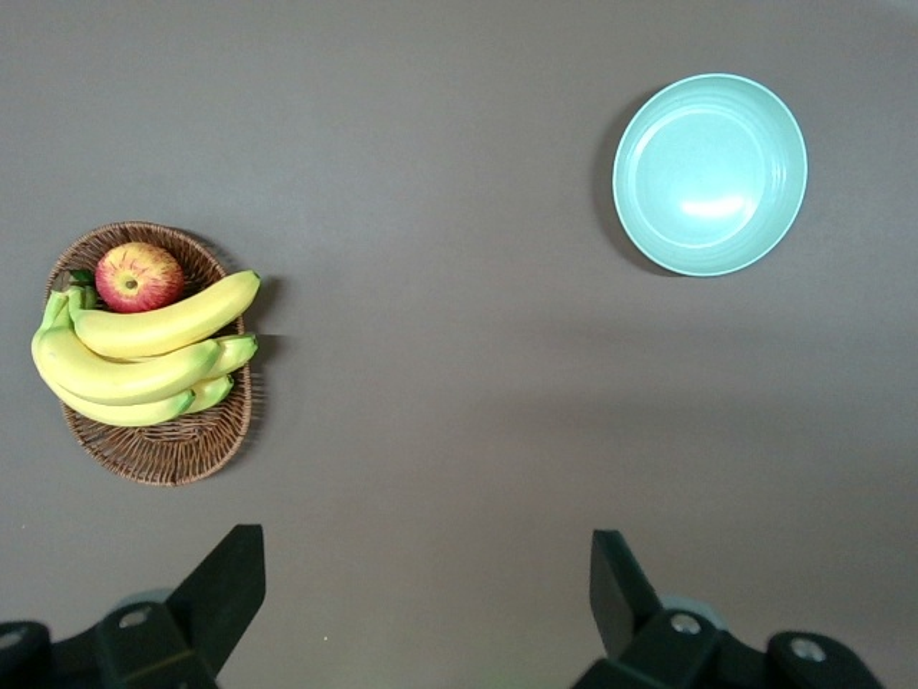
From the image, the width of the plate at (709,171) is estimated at 7.7 inches.
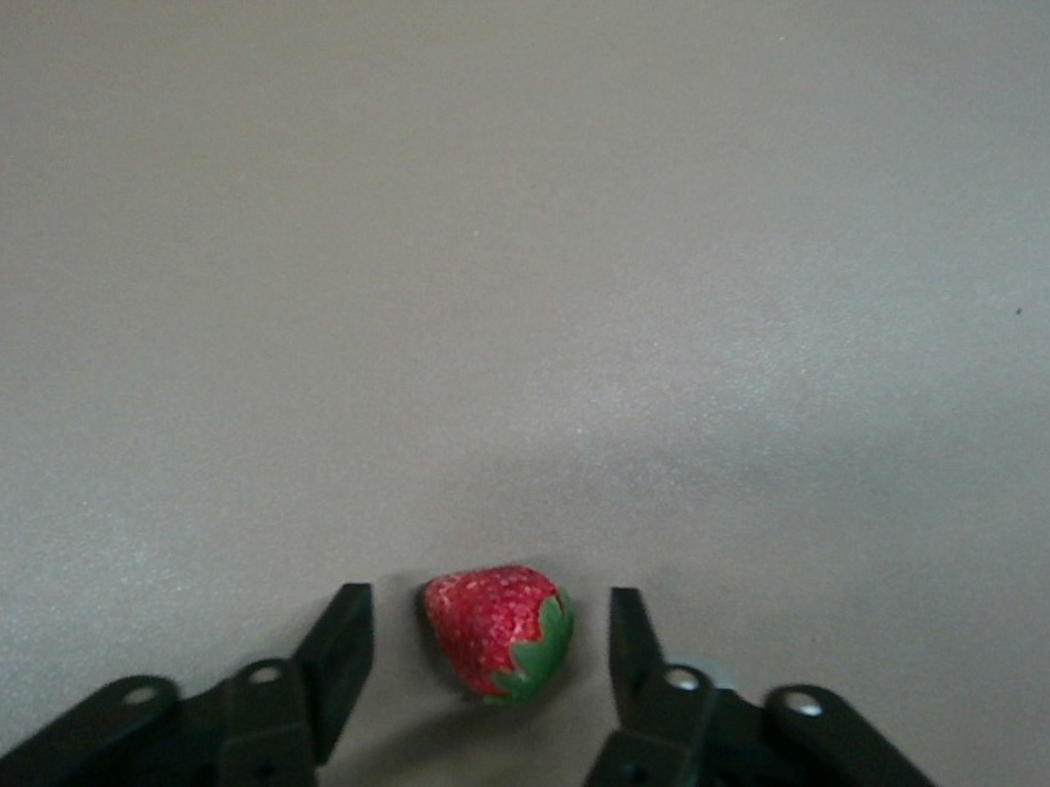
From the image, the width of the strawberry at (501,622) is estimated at 1.3 inches.
